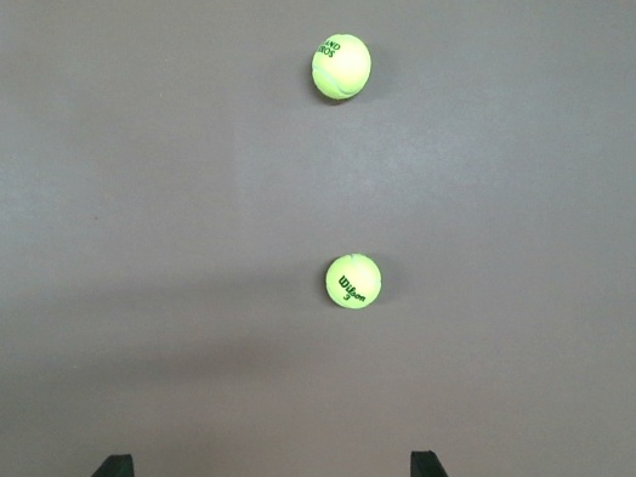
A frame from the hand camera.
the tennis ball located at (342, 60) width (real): 6 cm.
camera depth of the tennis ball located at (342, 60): 51 cm.
